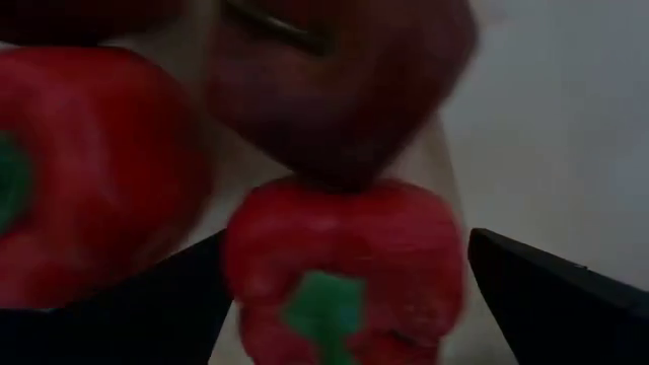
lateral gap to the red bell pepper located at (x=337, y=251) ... Left 8 millimeters
